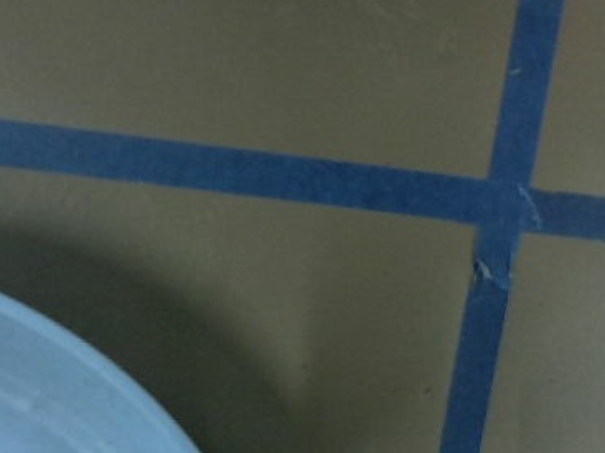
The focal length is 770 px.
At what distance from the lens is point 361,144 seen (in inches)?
6.61

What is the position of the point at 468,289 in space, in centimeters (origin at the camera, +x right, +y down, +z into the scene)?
(3.7, 1.4, 17.3)

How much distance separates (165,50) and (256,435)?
0.287 feet

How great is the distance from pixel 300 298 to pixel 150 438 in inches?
1.75

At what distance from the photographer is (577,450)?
0.18 m

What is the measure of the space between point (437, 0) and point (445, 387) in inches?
3.34

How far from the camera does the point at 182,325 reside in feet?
0.56

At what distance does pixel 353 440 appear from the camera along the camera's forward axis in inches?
6.91

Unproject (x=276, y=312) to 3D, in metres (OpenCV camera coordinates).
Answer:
(-0.006, 0.019, 0.171)

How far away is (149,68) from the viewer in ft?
0.54

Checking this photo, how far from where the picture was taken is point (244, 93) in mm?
165

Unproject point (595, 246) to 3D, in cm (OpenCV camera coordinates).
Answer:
(6.6, 0.5, 17.4)

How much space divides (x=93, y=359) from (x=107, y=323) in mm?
24

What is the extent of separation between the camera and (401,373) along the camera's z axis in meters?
0.17

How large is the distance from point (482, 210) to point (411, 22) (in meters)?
0.04

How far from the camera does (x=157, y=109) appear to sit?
0.538 ft

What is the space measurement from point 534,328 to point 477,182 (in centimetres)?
3.7

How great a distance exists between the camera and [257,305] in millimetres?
170
